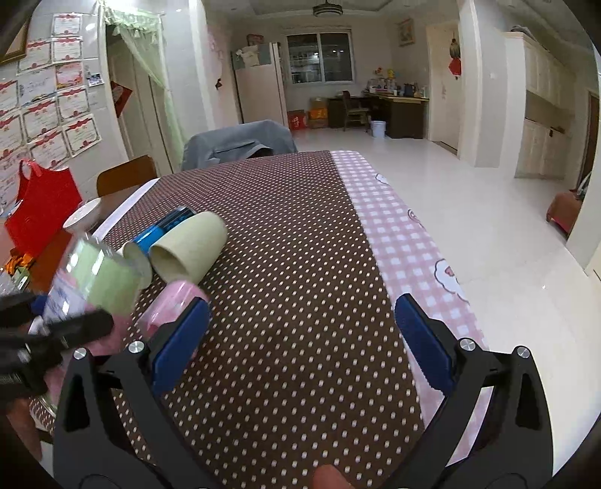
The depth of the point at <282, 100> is 3.33 meters.
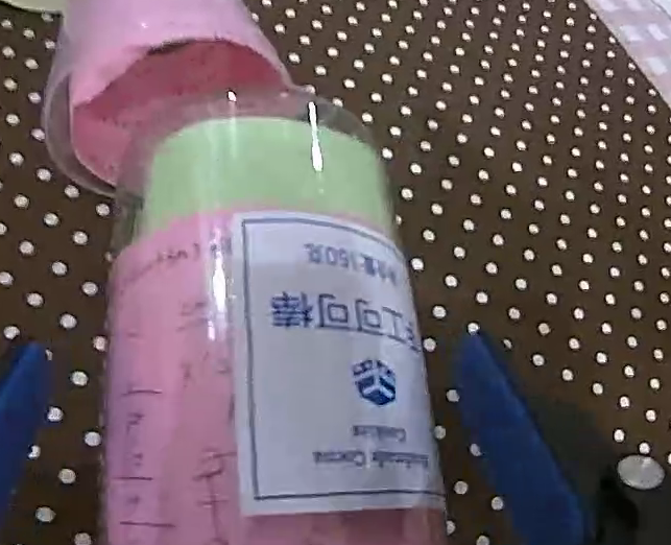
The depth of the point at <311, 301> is 0.11 meters.
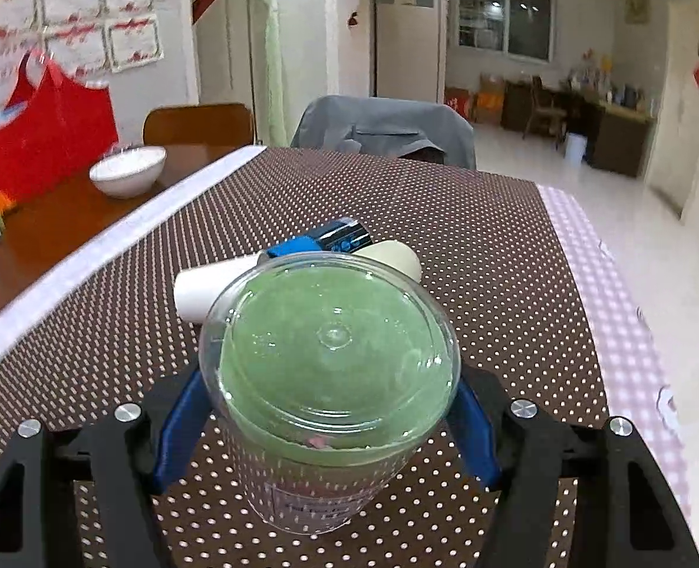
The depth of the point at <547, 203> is 0.60 meters.
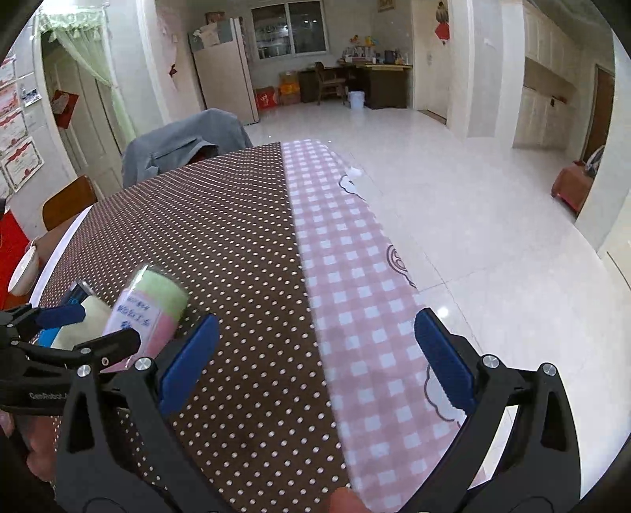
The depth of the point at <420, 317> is 0.10 meters.
